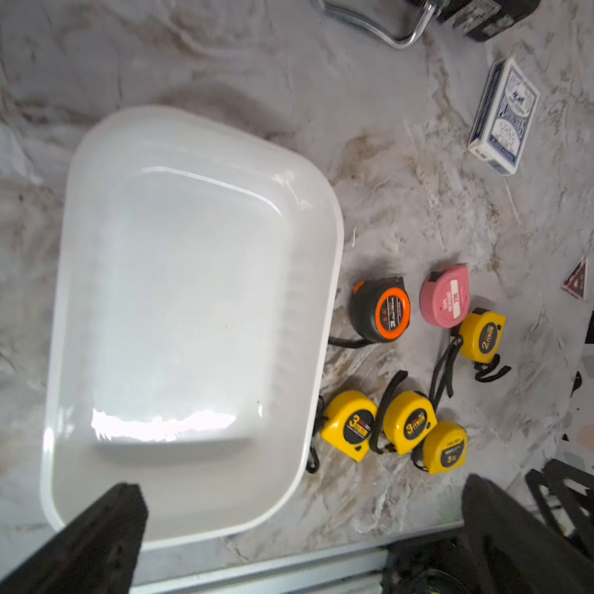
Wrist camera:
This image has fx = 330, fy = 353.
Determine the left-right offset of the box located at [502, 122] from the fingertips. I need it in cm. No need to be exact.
Approximately 21 centimeters right.

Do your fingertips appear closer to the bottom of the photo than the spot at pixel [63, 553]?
No.

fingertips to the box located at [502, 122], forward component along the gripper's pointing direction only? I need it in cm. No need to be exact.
Looks like 34 centimeters.

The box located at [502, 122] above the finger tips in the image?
Yes.

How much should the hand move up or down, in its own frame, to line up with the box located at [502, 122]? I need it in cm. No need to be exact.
Move 9 centimeters up.

